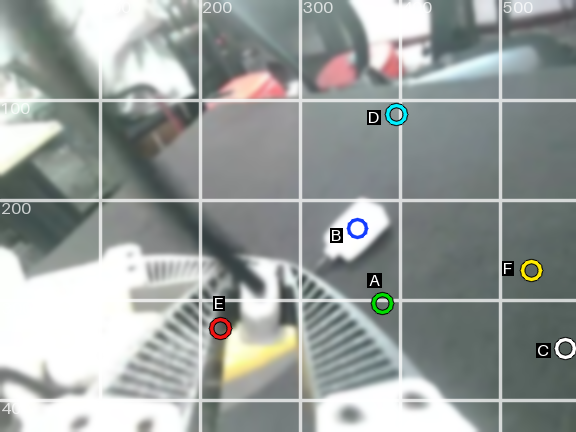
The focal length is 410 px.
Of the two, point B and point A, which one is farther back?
Point B is the more distant one.

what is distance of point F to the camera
Depth: 24.5 centimeters.

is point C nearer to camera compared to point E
no

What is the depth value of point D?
43.3 centimeters from the camera.

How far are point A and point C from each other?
Looks like 10.3 centimeters.

